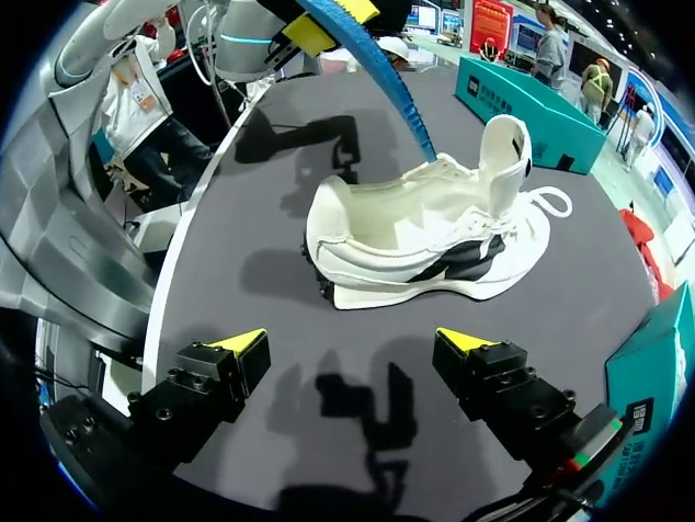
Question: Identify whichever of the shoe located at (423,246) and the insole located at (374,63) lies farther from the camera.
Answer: the shoe

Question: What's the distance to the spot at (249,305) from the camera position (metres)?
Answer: roughly 0.24 metres

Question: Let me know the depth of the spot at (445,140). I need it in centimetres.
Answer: roughly 38 centimetres

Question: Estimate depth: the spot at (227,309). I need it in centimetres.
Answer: roughly 24 centimetres

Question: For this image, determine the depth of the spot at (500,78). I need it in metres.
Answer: roughly 0.30 metres

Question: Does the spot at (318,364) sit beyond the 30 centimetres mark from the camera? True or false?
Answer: false

